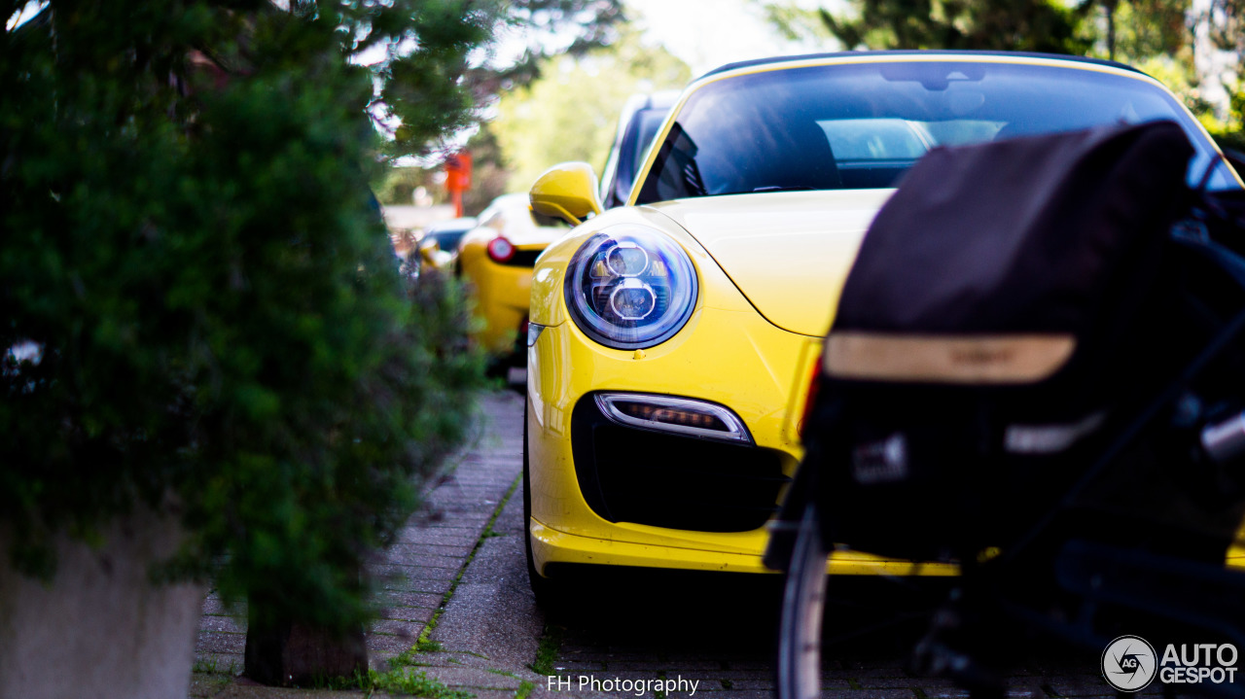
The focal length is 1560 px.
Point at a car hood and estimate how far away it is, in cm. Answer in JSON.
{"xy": [785, 246], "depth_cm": 323.3}
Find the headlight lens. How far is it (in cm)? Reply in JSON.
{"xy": [630, 288], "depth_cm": 317.4}
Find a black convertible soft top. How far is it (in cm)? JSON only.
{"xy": [910, 53], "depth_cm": 418.7}
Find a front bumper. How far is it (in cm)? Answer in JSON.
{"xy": [674, 369], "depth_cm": 307.2}
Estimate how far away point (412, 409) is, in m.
2.471
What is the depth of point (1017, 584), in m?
2.314
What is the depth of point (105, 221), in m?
2.236
